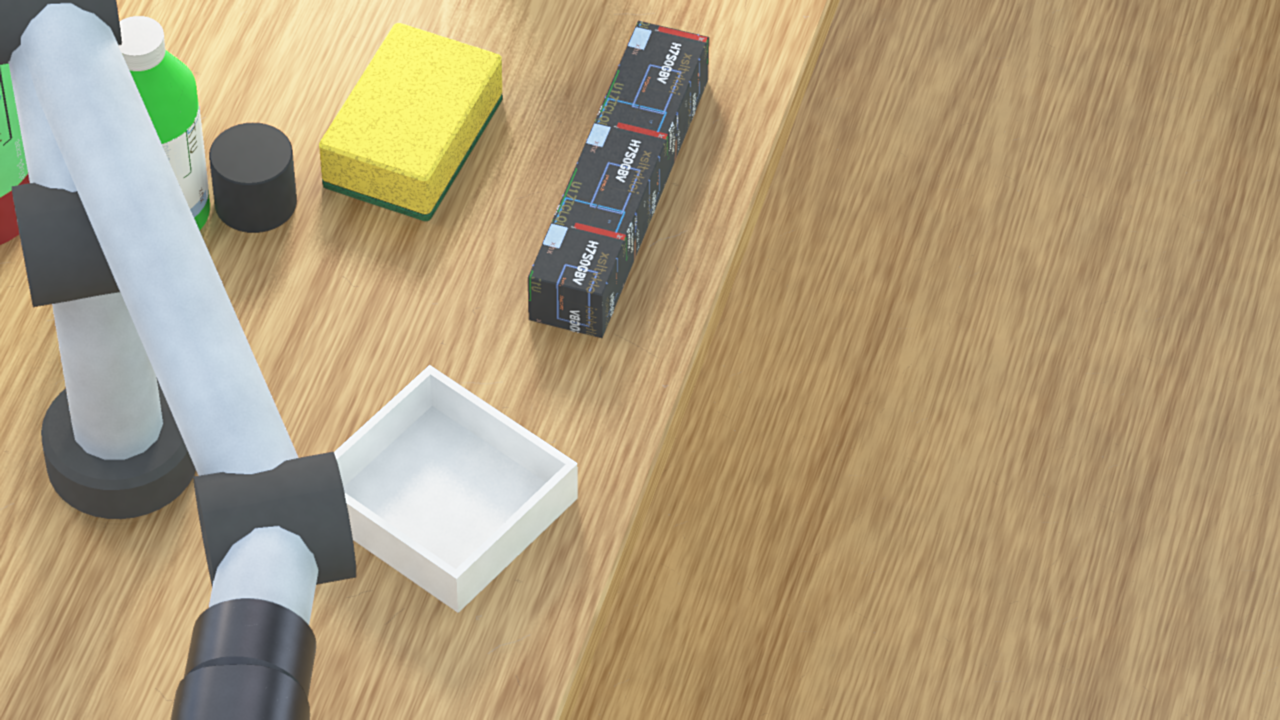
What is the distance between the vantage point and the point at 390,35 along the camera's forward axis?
8.092 ft

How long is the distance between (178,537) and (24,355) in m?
0.161

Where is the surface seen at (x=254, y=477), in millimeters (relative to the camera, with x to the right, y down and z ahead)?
(-191, 58, 2034)

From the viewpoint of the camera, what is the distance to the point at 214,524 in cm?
201.9

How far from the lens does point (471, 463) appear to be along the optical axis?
91.01 inches

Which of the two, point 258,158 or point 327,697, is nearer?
point 327,697

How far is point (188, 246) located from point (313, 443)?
25.7cm

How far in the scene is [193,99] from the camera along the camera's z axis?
7.696 feet

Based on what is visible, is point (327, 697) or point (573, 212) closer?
point (327, 697)

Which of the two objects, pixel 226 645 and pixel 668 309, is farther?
pixel 668 309

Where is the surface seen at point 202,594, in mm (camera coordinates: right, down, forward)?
(-240, 129, 2258)

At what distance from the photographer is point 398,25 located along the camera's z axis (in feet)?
8.109

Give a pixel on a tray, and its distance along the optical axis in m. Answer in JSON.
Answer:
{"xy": [450, 487], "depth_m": 2.301}

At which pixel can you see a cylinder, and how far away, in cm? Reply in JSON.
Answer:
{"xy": [253, 177], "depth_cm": 238.8}

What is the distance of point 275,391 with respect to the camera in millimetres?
2347

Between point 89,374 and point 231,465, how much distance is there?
20.0cm

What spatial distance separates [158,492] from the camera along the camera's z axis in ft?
7.473

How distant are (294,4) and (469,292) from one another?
25.6cm

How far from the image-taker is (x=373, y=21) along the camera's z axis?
2527 mm
